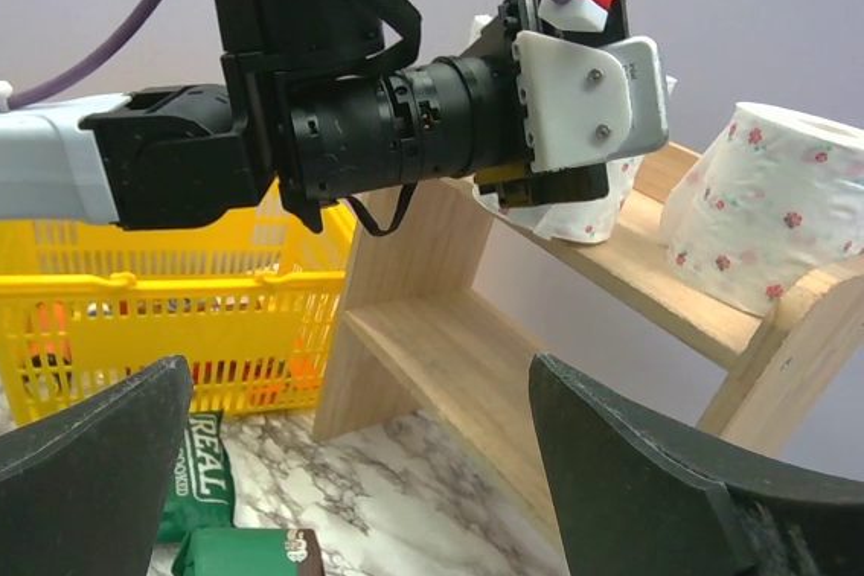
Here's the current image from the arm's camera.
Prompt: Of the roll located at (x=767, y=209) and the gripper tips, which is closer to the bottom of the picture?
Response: the gripper tips

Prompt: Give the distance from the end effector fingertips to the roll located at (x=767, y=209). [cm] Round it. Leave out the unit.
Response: 33

